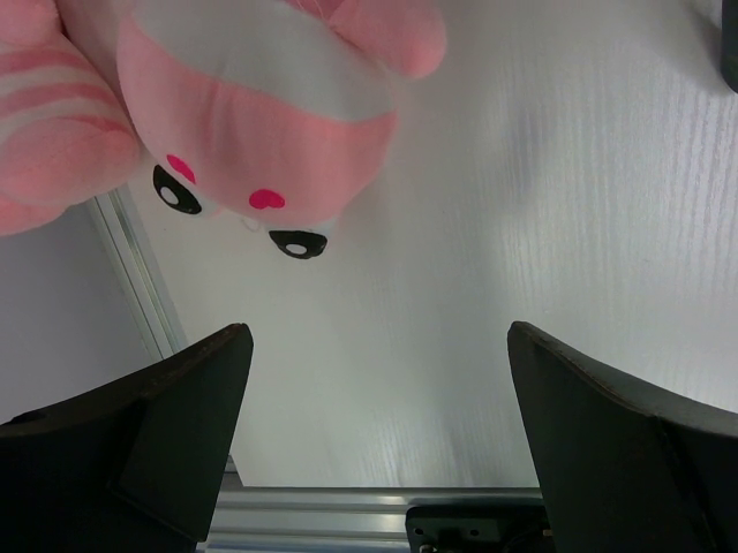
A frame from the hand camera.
How far would I have to move to get from the spot at x=557, y=388 to the spot at x=427, y=278 in a straight line (cm)? Answer: 15.2
Depth to the spot at x=250, y=97, please. Give it in cm. Answer: 15.4
Measure the spot at x=379, y=210 to the spot at x=250, y=97, straight line. Give it in cm. Answer: 10.4
Is the spot at x=427, y=278 more than 60 cm from where the picture was taken? Answer yes or no. Answer: no
Estimate depth: the spot at x=557, y=388. Give it in cm. Answer: 10.7
What's the depth of the spot at x=379, y=210 in this frame (cm)? Answer: 24.5
i need the depth for the spot at x=421, y=42
Give it in cm. Answer: 15.3
For the spot at x=46, y=404 and the spot at x=160, y=110, which is farther from the camera? Answer: spot at x=46, y=404
